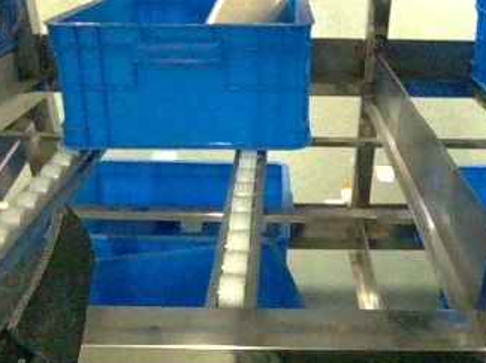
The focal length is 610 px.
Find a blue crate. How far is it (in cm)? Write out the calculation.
Location: (156, 78)
Edges: (59, 67), (308, 67)
Apparent size = 308 − 59 = 249 px
Actual size ≈ 30.1 cm
Distance from the camera = focal length × actual size / apparent size = 610 × 30.1 / 249 = 73.7 cm
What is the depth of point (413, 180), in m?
0.746
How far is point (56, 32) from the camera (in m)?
0.718
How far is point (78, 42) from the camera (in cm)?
71.7
